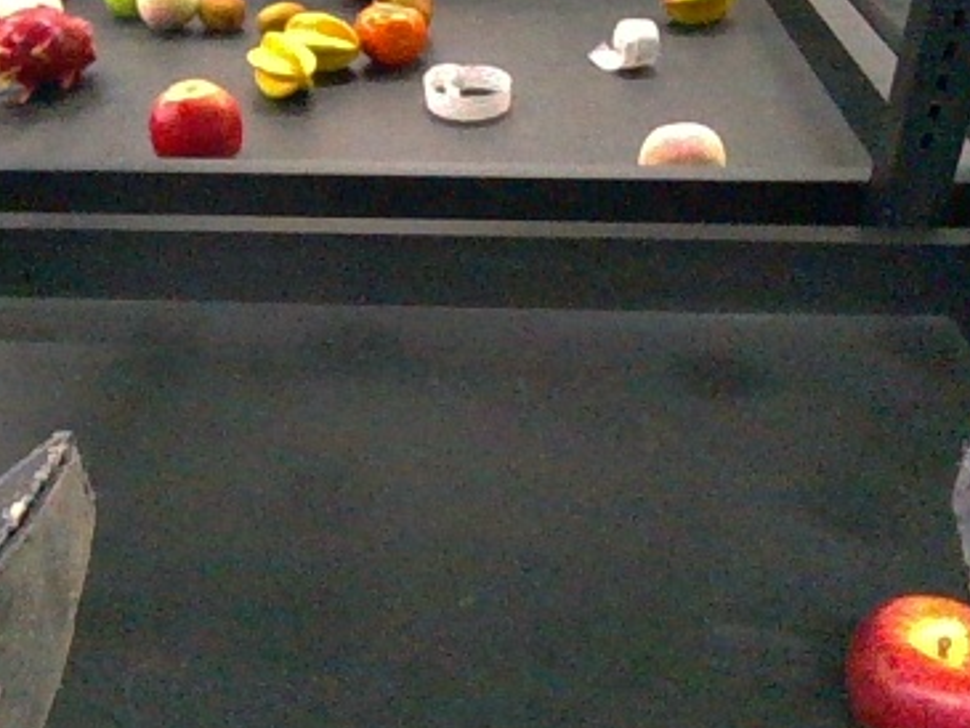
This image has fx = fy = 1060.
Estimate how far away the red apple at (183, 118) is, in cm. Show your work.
Actual size ≈ 8.6 cm
Opposite edges: (150, 118), (240, 118)
Size in the image = 240 − 150 = 90 px
Depth = focal length × actual size / size in the image = 1060 × 8.6 / 90 = 101.3 cm
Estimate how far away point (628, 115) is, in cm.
116.0
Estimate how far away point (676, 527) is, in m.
0.654
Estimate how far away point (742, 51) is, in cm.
131.6
